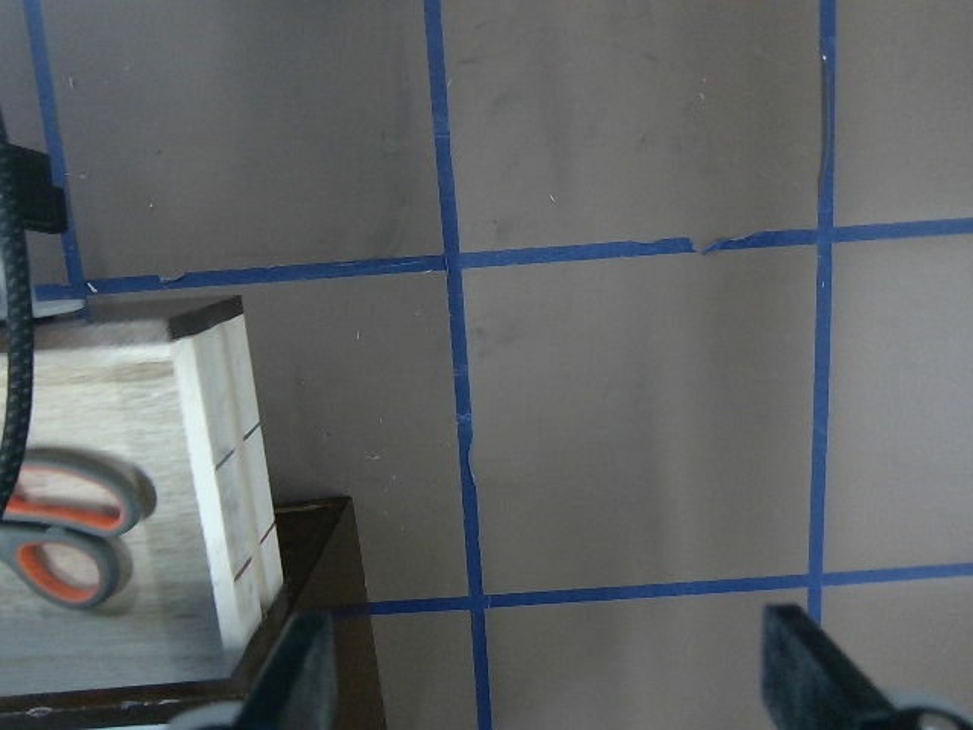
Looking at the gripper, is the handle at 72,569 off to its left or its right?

Left.

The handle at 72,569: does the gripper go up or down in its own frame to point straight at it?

Down.

